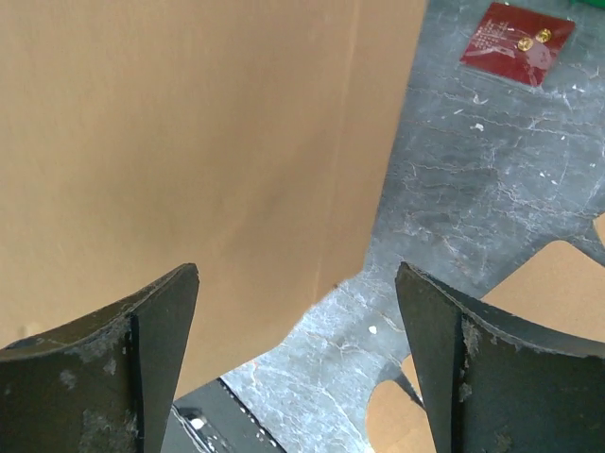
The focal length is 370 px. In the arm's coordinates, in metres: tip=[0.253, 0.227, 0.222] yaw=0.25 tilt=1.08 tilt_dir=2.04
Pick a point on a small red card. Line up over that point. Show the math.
Small red card: at (515, 44)
Spot straight below the gripper: (379, 278)
Gap right in the picture ~ 0.128 m
Gap up in the picture ~ 0.198 m
Picture right, in the arm's axes = (cos(yaw), sin(yaw)) = (cos(0.25), sin(0.25)) = (0.969, 0.247)
Picture up, in the arm's axes = (-sin(yaw), cos(yaw)) = (-0.247, 0.969)
Move = gap right * picture right + gap up * picture up = 0.128 * (0.969, 0.247) + 0.198 * (-0.247, 0.969) = (0.075, 0.223) m
New position = tip + move = (0.253, 0.227) + (0.075, 0.223) = (0.328, 0.450) m
Length of the move = sqrt(0.075**2 + 0.223**2) = 0.235 m
Lined up before moving (within 0.02 m)? 0.235 >= 0.02, so no
